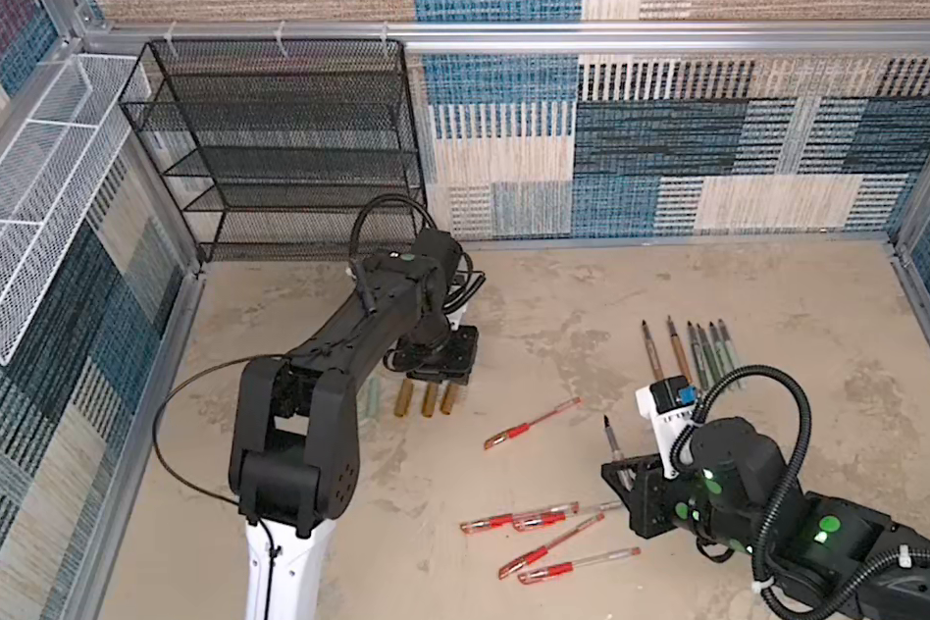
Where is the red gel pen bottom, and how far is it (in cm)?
(547, 570), 88.7 cm
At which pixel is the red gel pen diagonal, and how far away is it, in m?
(536, 554), 0.902 m
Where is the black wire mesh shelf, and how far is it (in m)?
(314, 145), 1.114 m
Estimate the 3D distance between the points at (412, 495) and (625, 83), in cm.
63.2
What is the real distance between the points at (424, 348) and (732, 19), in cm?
58.1
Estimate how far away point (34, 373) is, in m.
0.87
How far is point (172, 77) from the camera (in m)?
0.97
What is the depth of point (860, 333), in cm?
111.3
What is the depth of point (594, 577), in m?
0.89
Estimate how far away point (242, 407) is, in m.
0.61
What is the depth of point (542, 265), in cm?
119.9
